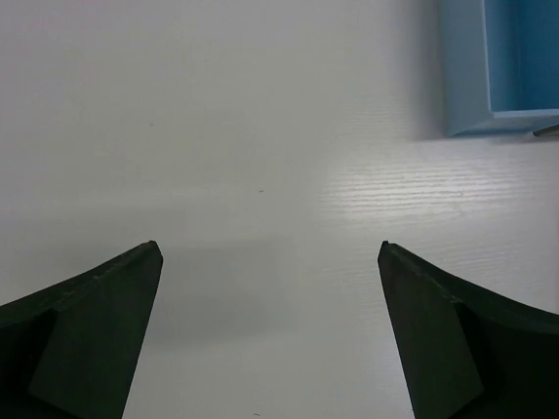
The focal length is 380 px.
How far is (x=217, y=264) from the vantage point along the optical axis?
327 mm

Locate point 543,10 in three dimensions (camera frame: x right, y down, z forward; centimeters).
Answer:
(20.9, -15.7, 29.3)

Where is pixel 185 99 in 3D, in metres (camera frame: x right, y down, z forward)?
(-0.081, -0.095, 0.328)

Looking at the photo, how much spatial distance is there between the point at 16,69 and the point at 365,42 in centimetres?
30.3

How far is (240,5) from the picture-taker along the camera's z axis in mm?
329

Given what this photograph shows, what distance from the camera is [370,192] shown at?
32.8 centimetres

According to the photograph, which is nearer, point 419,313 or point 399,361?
point 419,313

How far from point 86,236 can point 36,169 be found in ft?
0.237

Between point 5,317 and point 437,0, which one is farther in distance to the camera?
point 437,0

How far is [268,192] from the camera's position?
32.8 centimetres

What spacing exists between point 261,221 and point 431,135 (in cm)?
16.5

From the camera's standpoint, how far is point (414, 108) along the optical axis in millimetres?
329

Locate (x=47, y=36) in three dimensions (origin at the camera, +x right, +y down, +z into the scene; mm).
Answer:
(-201, -150, 328)

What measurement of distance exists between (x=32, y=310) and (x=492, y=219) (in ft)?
1.121

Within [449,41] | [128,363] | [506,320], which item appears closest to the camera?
[506,320]

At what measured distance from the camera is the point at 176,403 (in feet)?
1.068

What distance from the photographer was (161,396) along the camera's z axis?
0.326 m

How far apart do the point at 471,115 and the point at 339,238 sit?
14.0cm

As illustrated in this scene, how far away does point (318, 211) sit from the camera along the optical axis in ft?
1.075

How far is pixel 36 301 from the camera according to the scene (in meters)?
0.090

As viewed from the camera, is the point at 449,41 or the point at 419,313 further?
the point at 449,41

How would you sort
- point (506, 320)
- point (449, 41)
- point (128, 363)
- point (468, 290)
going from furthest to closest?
point (449, 41) → point (128, 363) → point (468, 290) → point (506, 320)

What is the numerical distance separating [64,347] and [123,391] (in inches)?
1.56
